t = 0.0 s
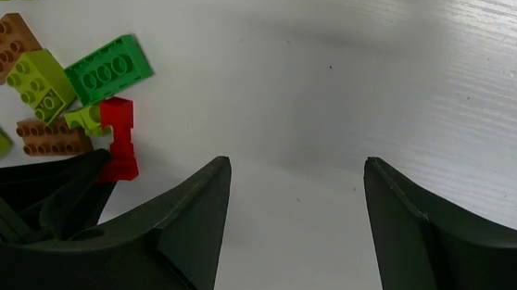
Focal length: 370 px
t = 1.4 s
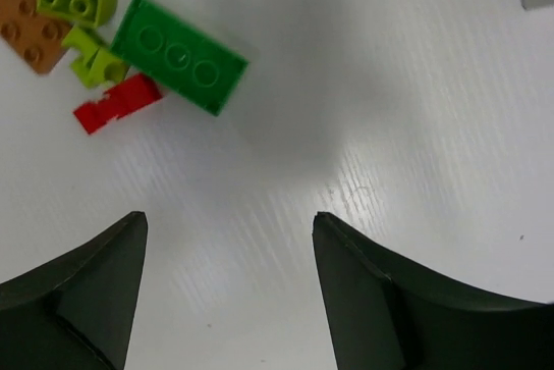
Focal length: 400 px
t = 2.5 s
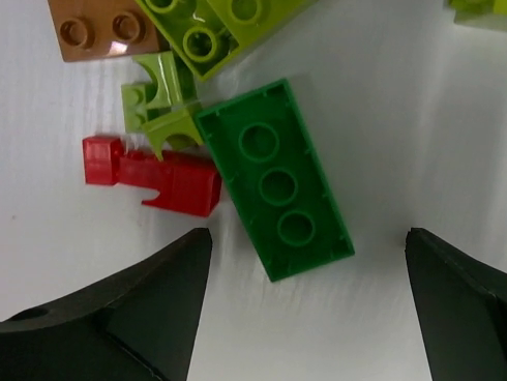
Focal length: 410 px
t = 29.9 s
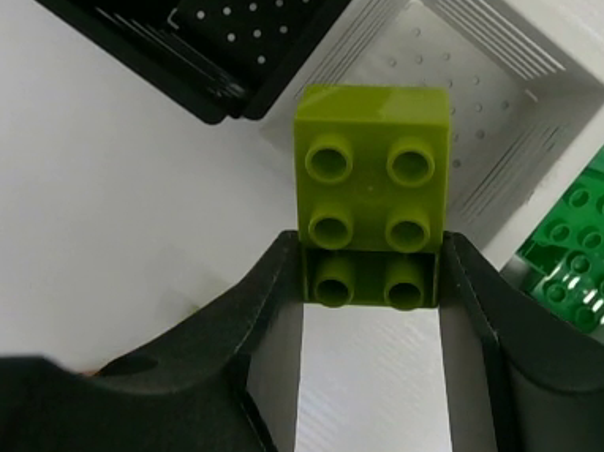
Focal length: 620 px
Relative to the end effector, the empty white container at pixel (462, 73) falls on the right.
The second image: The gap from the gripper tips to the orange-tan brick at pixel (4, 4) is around 163mm.
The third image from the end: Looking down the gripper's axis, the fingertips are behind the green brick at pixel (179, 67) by 86mm.
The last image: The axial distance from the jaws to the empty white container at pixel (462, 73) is 128mm.
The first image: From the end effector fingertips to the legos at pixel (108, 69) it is 175mm.
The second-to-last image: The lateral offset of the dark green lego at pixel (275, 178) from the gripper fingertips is 10mm left.
